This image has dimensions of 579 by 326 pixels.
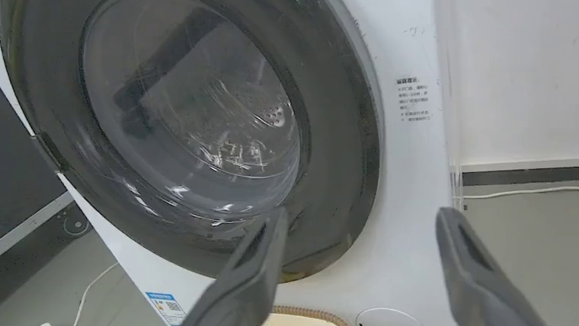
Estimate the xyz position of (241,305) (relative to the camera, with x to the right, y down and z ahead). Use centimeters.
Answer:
(-1.0, 3.0, 8.0)

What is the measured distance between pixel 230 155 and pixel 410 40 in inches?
12.02

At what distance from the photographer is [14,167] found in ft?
3.99

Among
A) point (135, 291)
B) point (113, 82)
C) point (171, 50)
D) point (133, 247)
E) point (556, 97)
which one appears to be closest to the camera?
point (171, 50)

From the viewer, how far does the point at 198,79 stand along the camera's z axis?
1.682ft

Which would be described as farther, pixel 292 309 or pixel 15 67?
pixel 292 309

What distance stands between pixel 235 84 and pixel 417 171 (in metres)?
0.25

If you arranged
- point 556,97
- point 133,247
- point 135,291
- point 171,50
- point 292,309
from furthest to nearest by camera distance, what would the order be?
1. point 135,291
2. point 556,97
3. point 133,247
4. point 292,309
5. point 171,50

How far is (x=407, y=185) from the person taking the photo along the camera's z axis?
41.7 centimetres

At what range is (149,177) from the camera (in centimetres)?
59.9

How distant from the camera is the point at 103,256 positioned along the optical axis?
1.26 meters

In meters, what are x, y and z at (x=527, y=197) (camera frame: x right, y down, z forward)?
(0.596, 0.083, 0.858)

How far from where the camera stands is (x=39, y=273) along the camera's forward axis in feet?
4.24

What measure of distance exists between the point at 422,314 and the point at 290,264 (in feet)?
0.72

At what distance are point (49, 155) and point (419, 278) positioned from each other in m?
0.54

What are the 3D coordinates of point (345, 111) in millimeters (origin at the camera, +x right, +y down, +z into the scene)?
(53, -49, 354)

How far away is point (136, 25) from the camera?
1.595 feet

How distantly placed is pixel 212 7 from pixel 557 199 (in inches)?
34.34

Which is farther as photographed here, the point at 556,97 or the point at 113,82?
the point at 556,97

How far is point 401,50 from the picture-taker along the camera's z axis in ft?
1.14

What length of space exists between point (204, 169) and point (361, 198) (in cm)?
28.8

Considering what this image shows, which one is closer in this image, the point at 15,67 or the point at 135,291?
the point at 15,67

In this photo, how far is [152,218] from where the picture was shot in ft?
1.90
